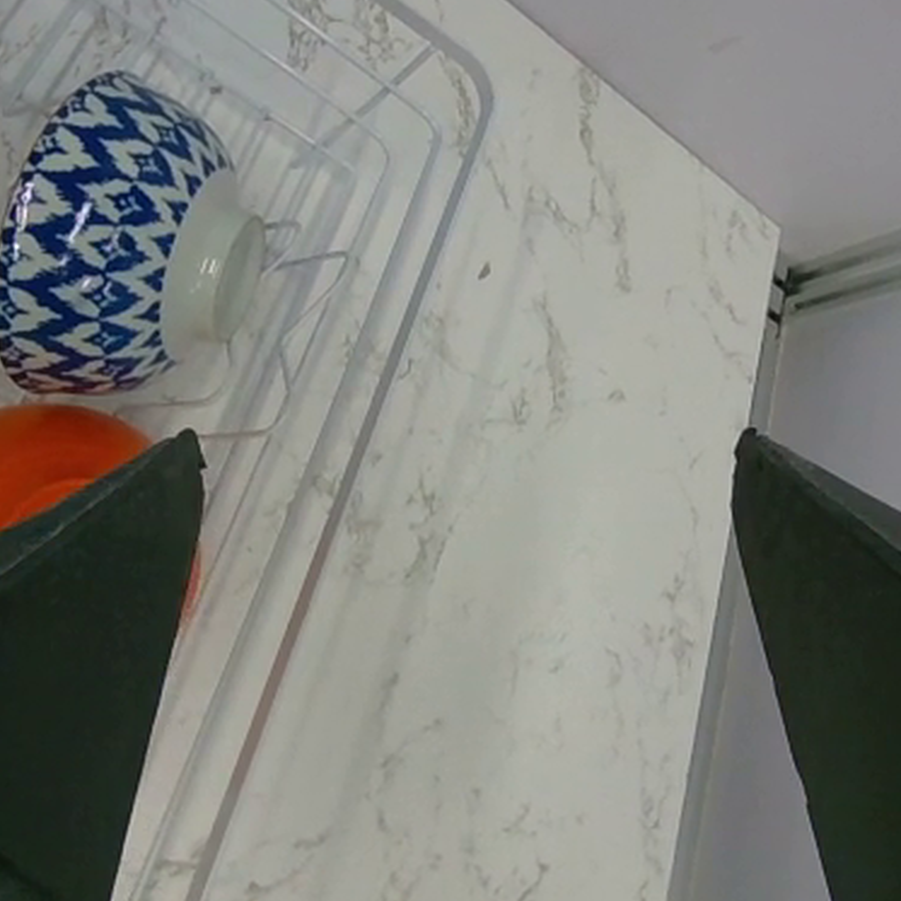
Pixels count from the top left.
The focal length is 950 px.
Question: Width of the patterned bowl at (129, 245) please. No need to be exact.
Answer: To grasp the patterned bowl at (129, 245), the gripper must open about 9 cm.

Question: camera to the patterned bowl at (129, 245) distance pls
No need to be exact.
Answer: From the viewpoint of this photo, the patterned bowl at (129, 245) is 29 cm away.

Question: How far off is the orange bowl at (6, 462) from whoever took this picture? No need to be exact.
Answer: The photo places the orange bowl at (6, 462) at a depth of 30 cm.

